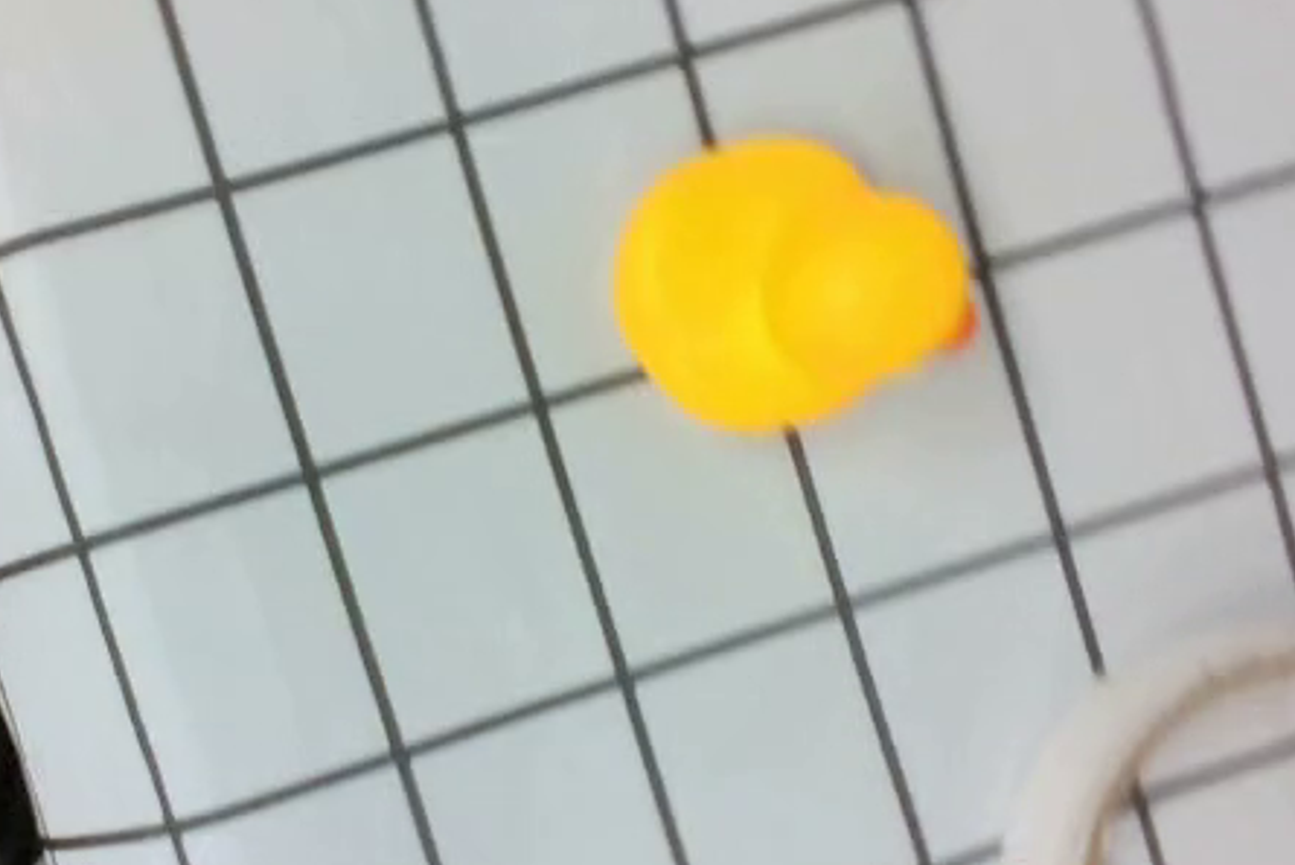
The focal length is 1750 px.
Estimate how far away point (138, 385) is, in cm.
30.4
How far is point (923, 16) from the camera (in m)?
0.316
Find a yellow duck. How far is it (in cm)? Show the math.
Location: (781, 286)
Endpoints: (632, 350), (924, 205)
Apparent size = √((924 - 632)² + (350 - 205)²) = 326 px
True size ≈ 5.3 cm
Distance = focal length × true size / apparent size = 1750 × 5.3 / 326 = 28.5 cm
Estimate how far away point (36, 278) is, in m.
0.303
